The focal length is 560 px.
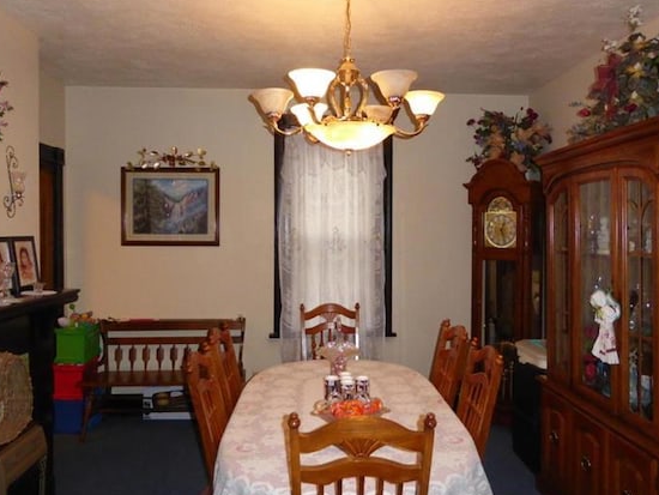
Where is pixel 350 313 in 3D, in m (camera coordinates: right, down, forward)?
(0.14, 0.43, 3.66)

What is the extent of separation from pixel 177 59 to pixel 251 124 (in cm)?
90

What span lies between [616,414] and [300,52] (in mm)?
2626

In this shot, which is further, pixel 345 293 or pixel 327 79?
pixel 345 293

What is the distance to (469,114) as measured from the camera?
14.8 ft

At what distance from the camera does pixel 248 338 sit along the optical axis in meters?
4.45

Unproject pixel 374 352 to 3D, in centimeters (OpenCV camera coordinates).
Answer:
(36, 84, 446)

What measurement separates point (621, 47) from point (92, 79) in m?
3.52

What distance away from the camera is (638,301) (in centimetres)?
232

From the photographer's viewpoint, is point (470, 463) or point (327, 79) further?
point (327, 79)

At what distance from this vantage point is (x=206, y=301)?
14.6 ft

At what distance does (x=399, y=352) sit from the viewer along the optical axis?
454 cm

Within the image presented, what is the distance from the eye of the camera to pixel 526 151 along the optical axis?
13.5 ft

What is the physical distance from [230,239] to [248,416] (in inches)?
93.6

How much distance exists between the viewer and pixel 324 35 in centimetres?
318

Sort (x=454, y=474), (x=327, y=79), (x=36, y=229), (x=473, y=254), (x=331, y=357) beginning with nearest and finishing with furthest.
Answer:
(x=454, y=474)
(x=327, y=79)
(x=331, y=357)
(x=36, y=229)
(x=473, y=254)

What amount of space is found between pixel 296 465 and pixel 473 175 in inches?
138

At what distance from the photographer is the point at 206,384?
2.12 meters

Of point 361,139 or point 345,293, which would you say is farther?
point 345,293

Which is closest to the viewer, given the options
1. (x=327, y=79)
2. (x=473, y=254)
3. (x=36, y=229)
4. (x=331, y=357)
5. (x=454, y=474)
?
(x=454, y=474)

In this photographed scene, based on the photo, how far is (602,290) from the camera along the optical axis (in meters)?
2.52

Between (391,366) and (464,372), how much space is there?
0.69m

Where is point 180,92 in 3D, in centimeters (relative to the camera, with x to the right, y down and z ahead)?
(-118, -122, 439)
